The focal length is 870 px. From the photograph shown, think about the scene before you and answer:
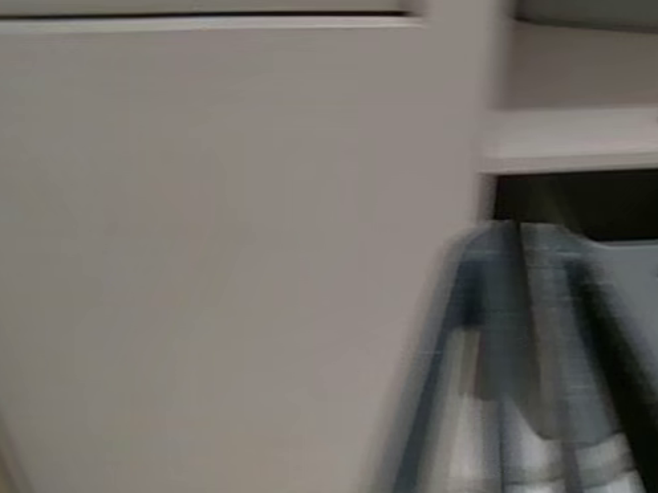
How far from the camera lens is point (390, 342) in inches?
29.39

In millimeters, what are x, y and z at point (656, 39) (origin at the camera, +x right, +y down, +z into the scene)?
(309, -198, 800)

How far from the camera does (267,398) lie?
78.1cm

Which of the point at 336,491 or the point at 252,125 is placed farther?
the point at 336,491

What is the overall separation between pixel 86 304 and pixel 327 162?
0.221 metres

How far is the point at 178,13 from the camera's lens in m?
0.564

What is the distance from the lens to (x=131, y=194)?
2.064 feet

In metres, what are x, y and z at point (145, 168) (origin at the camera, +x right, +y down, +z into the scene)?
(-0.123, -0.053, 0.617)

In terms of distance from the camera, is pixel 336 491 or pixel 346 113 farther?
pixel 336 491

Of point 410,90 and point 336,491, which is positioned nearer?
point 410,90

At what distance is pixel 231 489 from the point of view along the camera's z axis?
868 mm

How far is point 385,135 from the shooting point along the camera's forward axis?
0.613m

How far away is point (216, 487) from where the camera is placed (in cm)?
86.3

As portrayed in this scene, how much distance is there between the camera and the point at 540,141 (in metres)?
0.669

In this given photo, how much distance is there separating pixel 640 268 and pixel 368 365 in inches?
10.10

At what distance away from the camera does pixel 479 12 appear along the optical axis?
55.8cm

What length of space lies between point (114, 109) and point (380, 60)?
173mm

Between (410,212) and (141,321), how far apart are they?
230 millimetres

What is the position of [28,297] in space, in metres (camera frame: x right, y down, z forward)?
(-0.221, 0.039, 0.682)

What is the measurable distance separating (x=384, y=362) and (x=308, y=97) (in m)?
0.272

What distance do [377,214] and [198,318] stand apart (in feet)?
0.561
